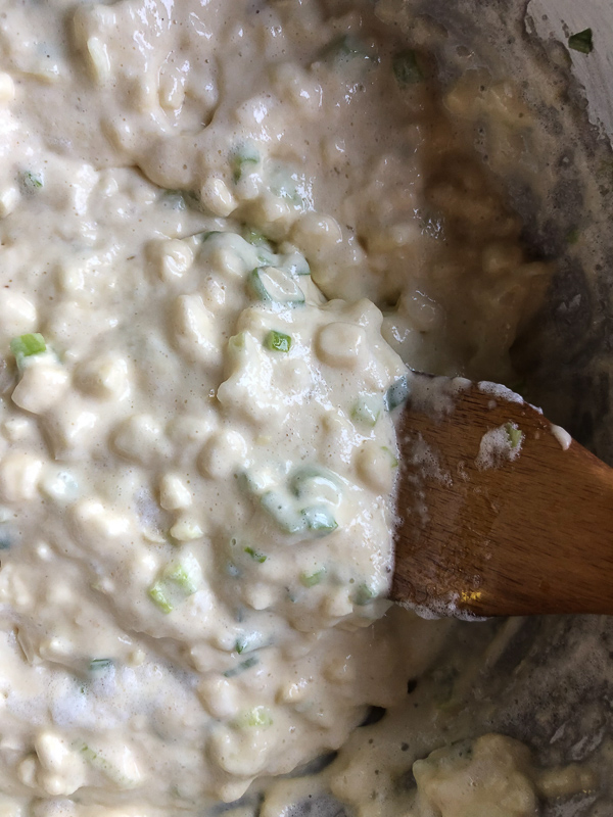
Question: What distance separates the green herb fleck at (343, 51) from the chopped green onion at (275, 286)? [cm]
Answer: 6.2 cm

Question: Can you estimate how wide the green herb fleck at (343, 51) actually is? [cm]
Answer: 0.7 cm

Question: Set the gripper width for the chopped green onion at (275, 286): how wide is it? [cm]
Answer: 0.8 cm

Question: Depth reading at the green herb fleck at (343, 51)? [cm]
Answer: 29.1 cm

